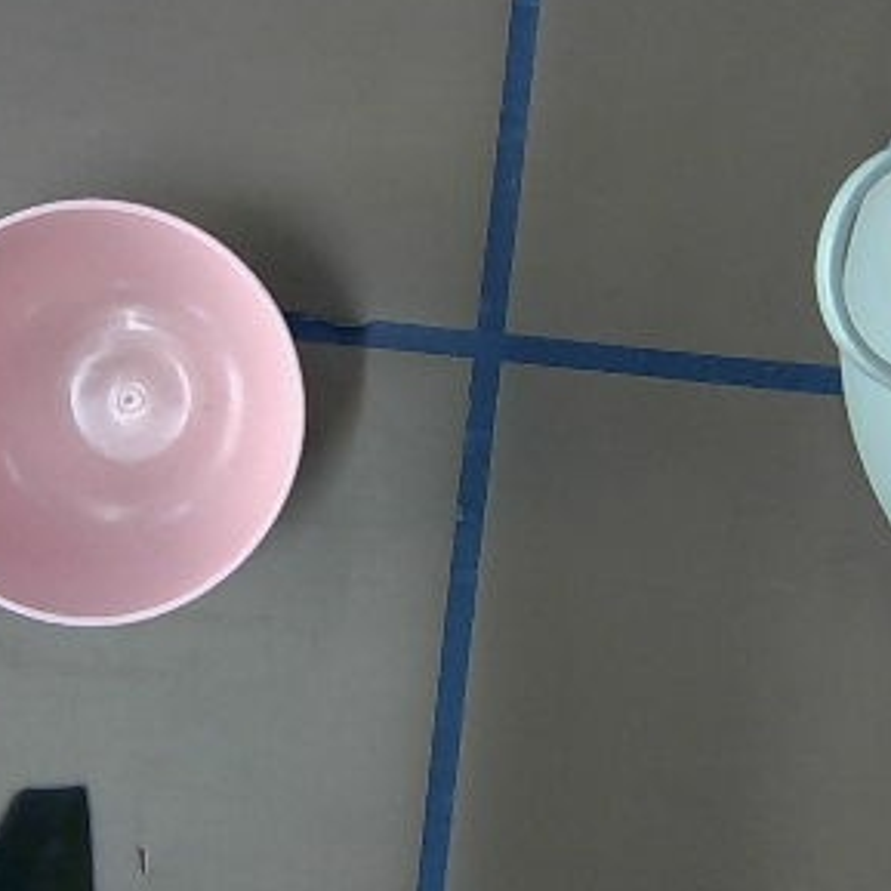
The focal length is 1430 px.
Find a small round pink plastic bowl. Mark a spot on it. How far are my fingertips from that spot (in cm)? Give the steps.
Where the fingertips would meet: at (519, 819), depth ≈ 16.0 cm
Small round pink plastic bowl: at (87, 380), depth ≈ 50.0 cm
Ahead = object depth - fingertip depth = 50.0 - 16.0 = 34.0 cm
Right of the fingertips ≈ -12.6 cm
Down from the fingertips ≈ -3.0 cm
Total distance = sqrt(ahead^2 + right^2 + down^2) = sqrt(34.0^2 + (-12.6)^2 + (-3.0)^2) = 36.4 cm
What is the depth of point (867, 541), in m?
0.499
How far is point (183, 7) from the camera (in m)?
0.504
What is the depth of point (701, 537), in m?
0.500
